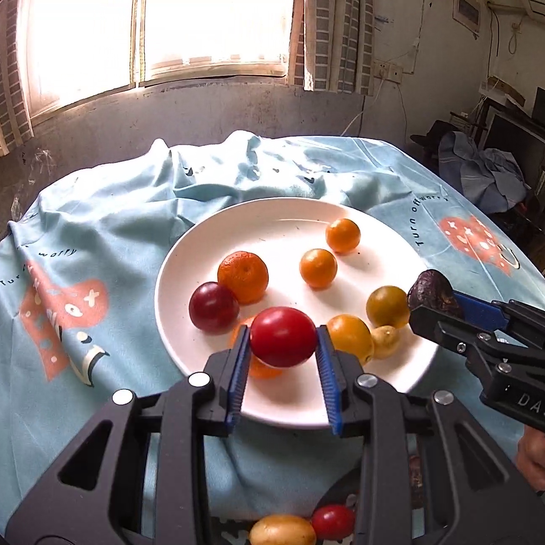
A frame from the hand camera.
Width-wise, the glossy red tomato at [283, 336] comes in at 0.029 m.
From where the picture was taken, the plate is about 0.294 m away.
